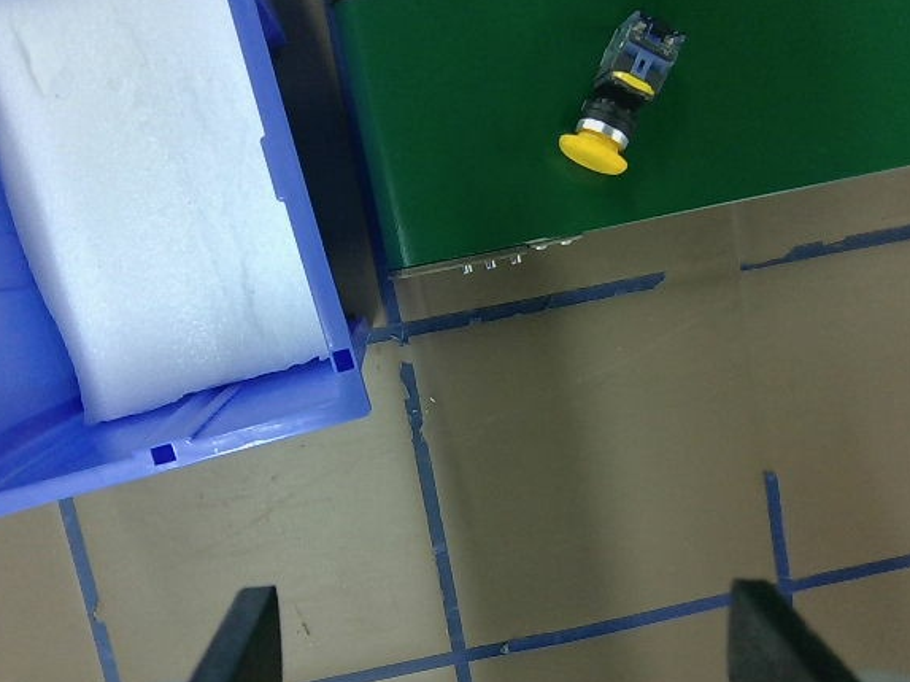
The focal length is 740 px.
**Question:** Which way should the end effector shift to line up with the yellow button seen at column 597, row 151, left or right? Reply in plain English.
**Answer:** In this image, the yellow button seen at column 597, row 151 sits on the gripper's right.

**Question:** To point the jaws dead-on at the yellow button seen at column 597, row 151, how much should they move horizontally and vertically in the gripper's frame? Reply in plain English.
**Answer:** In the gripper's frame, pointing the fingers straight at the yellow button seen at column 597, row 151 calls for a shift of 68 mm to the right and 128 mm up.

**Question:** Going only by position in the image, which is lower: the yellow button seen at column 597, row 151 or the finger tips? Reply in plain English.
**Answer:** The finger tips are lower in the image.

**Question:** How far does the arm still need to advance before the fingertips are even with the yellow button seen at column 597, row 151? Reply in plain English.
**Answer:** Moving straight along its axis, the tool tip reaches the level of the yellow button seen at column 597, row 151 after 244 mm.

